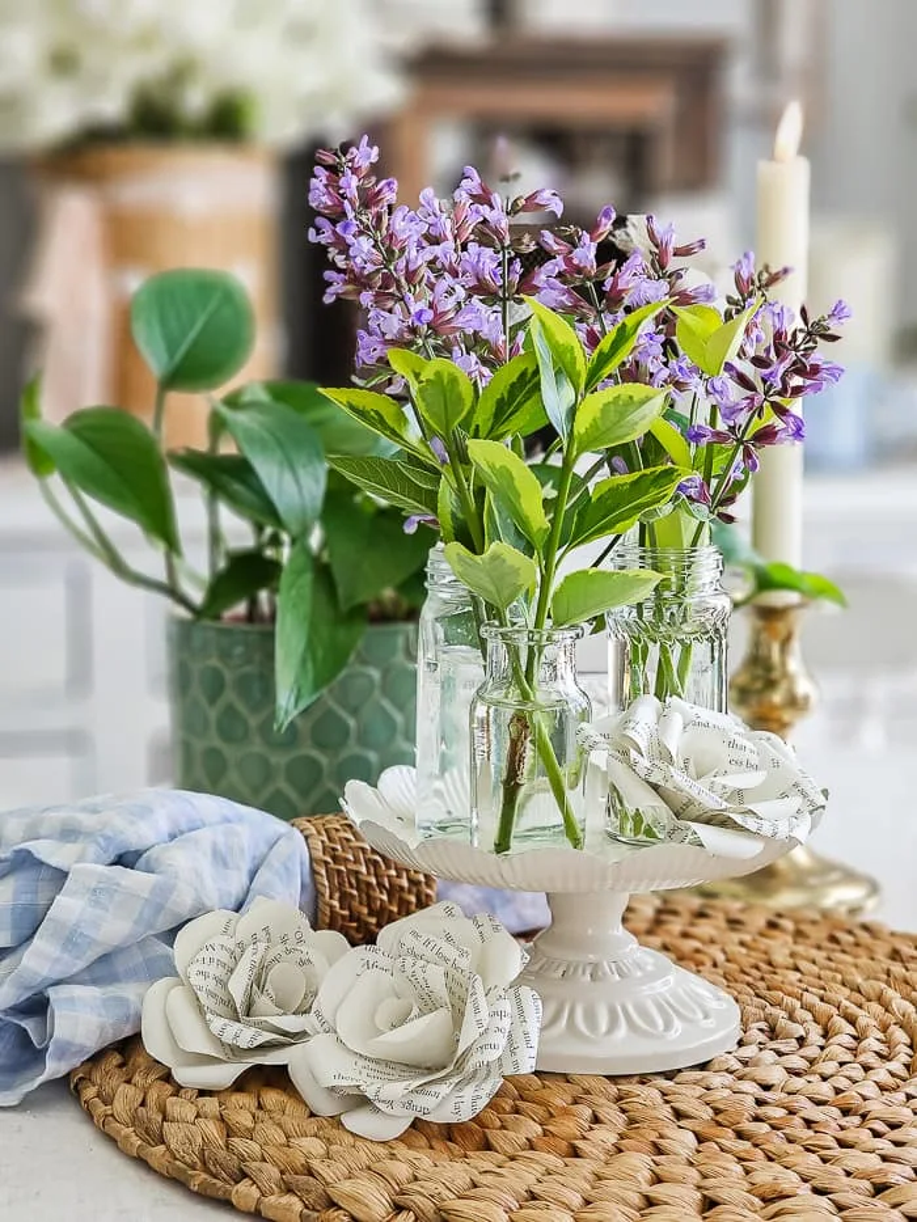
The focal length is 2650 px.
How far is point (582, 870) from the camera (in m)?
1.06
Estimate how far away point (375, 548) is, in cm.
129.4
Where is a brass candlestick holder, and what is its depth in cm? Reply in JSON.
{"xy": [778, 711], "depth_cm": 138.9}
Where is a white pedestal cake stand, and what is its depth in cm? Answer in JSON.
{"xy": [587, 933], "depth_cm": 113.4}
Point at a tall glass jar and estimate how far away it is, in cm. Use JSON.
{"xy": [667, 648], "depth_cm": 112.9}
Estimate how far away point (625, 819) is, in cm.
109.7
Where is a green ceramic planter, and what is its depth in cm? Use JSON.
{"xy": [311, 741], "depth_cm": 131.0}
